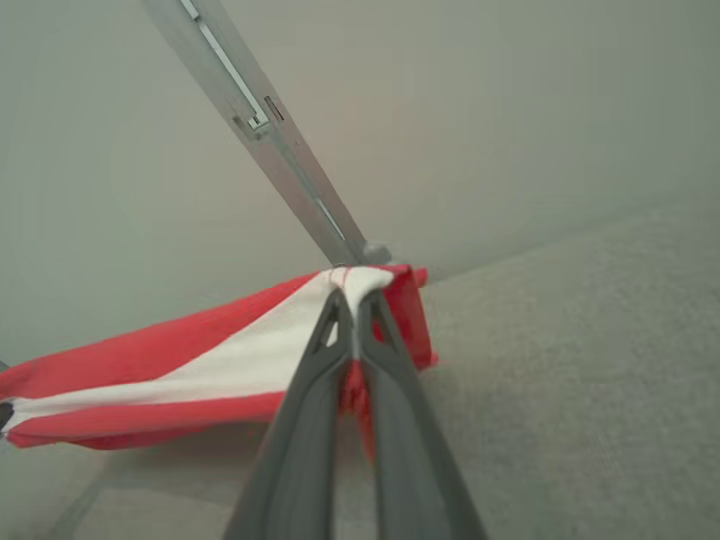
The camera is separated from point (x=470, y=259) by 56.2 cm.
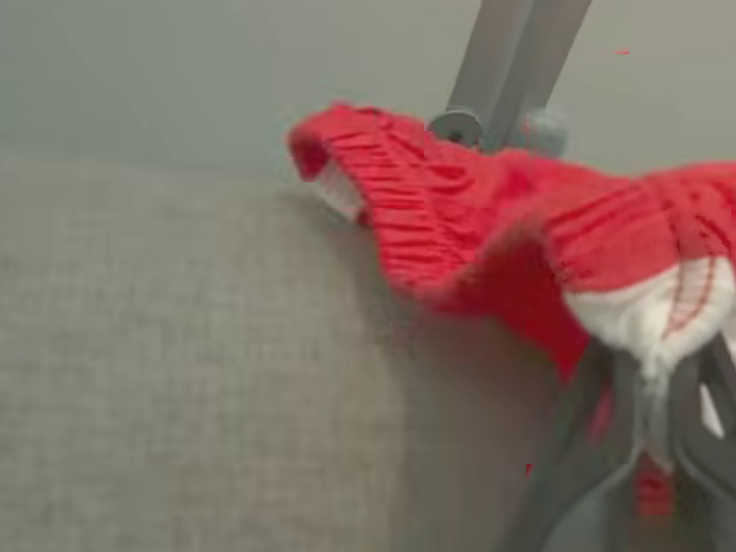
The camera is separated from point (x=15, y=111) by 44.5 cm.
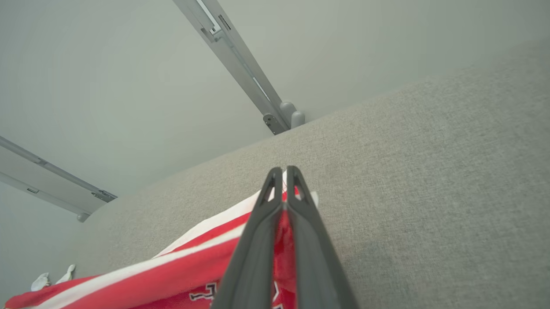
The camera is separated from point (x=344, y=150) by 23.6 cm.
